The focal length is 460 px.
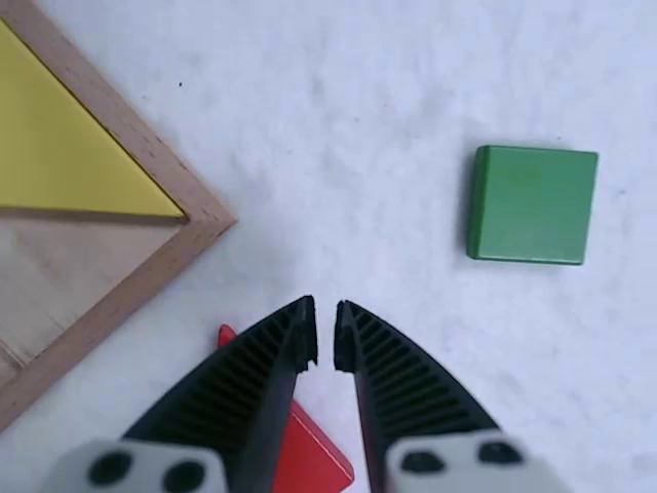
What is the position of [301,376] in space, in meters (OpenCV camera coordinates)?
(-0.013, 0.044, 0.156)

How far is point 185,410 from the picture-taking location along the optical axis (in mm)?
87

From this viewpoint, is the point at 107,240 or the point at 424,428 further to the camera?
the point at 107,240

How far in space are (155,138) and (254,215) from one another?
0.118ft

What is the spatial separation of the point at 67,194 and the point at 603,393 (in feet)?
0.604

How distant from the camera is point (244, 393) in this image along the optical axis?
9.3 centimetres

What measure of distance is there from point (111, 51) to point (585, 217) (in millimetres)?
150

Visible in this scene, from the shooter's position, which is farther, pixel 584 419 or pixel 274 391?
pixel 584 419

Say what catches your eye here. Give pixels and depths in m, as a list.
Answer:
- red triangle (319, 456): 0.152 m

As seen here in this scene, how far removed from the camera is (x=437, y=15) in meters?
0.140

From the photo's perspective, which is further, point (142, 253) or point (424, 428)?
point (142, 253)

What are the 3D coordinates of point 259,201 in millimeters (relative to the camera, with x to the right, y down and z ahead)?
(-26, -14, 146)

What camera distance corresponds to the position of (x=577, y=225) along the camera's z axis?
14.1 cm

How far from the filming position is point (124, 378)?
6.04 inches

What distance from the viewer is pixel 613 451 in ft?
0.539

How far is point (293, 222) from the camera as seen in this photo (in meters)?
0.148

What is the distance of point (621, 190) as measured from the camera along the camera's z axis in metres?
0.150

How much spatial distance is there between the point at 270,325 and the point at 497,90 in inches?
3.90
